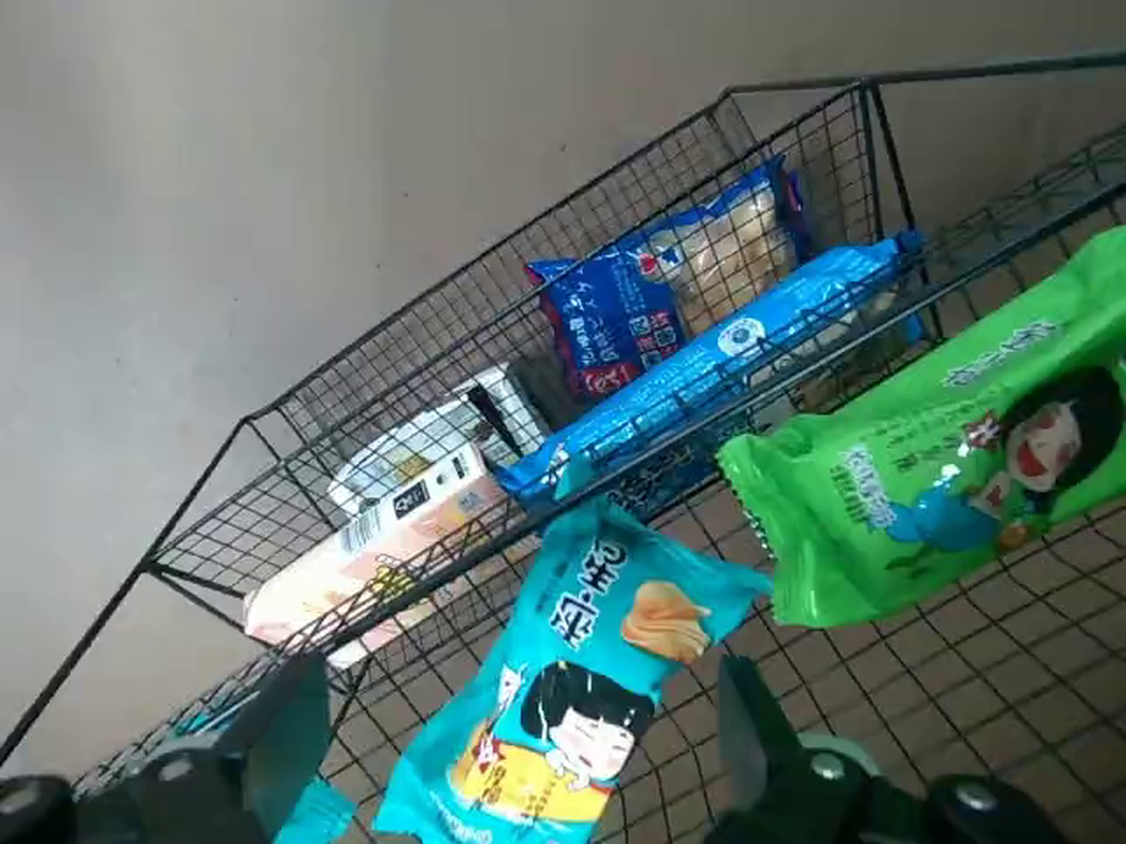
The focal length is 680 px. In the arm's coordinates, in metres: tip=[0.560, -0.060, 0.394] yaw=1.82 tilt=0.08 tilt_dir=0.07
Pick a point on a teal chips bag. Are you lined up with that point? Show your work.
Teal chips bag: at (563, 677)
Spot straight below the gripper: (527, 663)
Error right in the image ≈ 0.009 m
Error up in the image ≈ -0.002 m
Image right, in the arm's axes = (cos(yaw), sin(yaw)) = (cos(1.82), sin(1.82)) = (-0.247, 0.969)
Image up, in the arm's axes = (-sin(yaw), cos(yaw)) = (-0.969, -0.247)
Move = error right × image right + error up × image up = 0.009 × (-0.247, 0.969) + (-0.002) × (-0.969, -0.247) = (0.000, 0.009) m
Target = tip + move = (0.560, -0.060) + (0.000, 0.009) = (0.560, -0.051) m
Distance to move = √(0.000² + 0.009²) = 0.009 m
Lined up (within 0.02 m)? 0.009 < 0.02, so yes
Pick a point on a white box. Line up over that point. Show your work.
White box: at (412, 486)
Spot straight below the gripper: (527, 663)
Error right in the image ≈ -0.074 m
Error up in the image ≈ -0.015 m (measured in the arm's xy plane; from this camera angle, the point appears above the landing spot)
Image right, in the arm's axes = (cos(yaw), sin(yaw)) = (cos(1.82), sin(1.82)) = (-0.247, 0.969)
Image up, in the arm's axes = (-sin(yaw), cos(yaw)) = (-0.969, -0.247)
Move = error right × image right + error up × image up = -0.074 × (-0.247, 0.969) + (-0.015) × (-0.969, -0.247) = (0.033, -0.068) m
Target = tip + move = (0.560, -0.060) + (0.033, -0.068) = (0.593, -0.128) m
Distance to move = √(0.033² + (-0.068)²) = 0.076 m
Lined up to begin with (within 0.02 m)? 0.076 ≥ 0.02, so no
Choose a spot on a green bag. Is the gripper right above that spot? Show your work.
Green bag: at (949, 459)
Spot straight below the gripper: (527, 663)
Error right in the image ≈ 0.089 m
Error up in the image ≈ 0.049 m
Image right, in the arm's axes = (cos(yaw), sin(yaw)) = (cos(1.82), sin(1.82)) = (-0.247, 0.969)
Image up, in the arm's axes = (-sin(yaw), cos(yaw)) = (-0.969, -0.247)
Move = error right × image right + error up × image up = 0.089 × (-0.247, 0.969) + 0.049 × (-0.969, -0.247) = (-0.069, 0.074) m
Target = tip + move = (0.560, -0.060) + (-0.069, 0.074) = (0.491, 0.014) m
Distance to move = √((-0.069)² + 0.074²) = 0.101 m
Lined up (within 0.02 m)? 0.101 ≥ 0.02, so no
